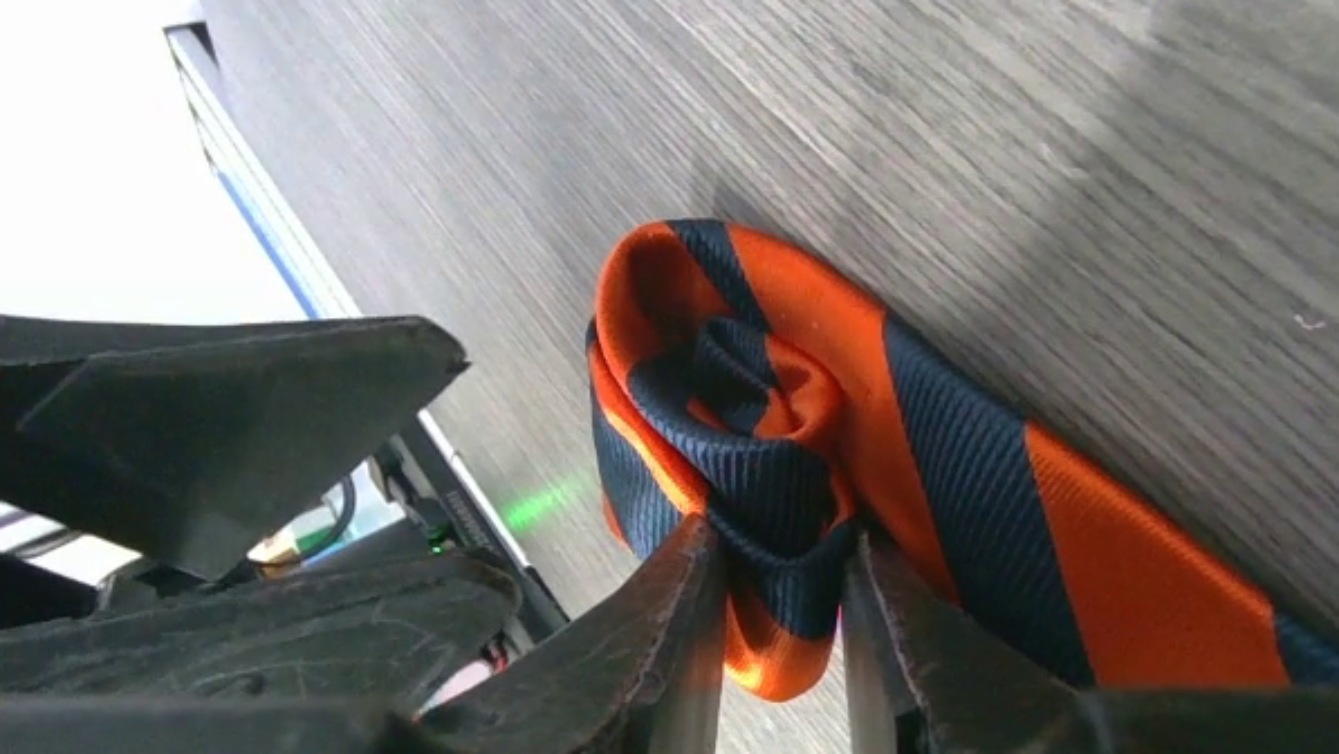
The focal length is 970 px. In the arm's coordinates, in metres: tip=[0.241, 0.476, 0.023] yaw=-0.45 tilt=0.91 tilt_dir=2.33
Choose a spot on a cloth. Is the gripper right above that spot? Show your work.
Cloth: at (790, 425)
Where the gripper would land: (840, 502)
Gap right in the image ≈ 0.002 m
Gap up in the image ≈ 0.021 m
Image right, in the arm's axes = (cos(yaw), sin(yaw)) = (cos(-0.45), sin(-0.45)) = (0.900, -0.435)
Image up, in the arm's axes = (-sin(yaw), cos(yaw)) = (0.435, 0.900)
Move = gap right · image right + gap up · image up = 0.002 · (0.900, -0.435) + 0.021 · (0.435, 0.900) = (0.011, 0.018) m
New position = tip + move = (0.241, 0.476) + (0.011, 0.018) = (0.252, 0.494) m
Distance to move = √(0.011² + 0.018²) = 0.021 m
Lined up (within 0.02 m)? 0.021 ≥ 0.02, so no
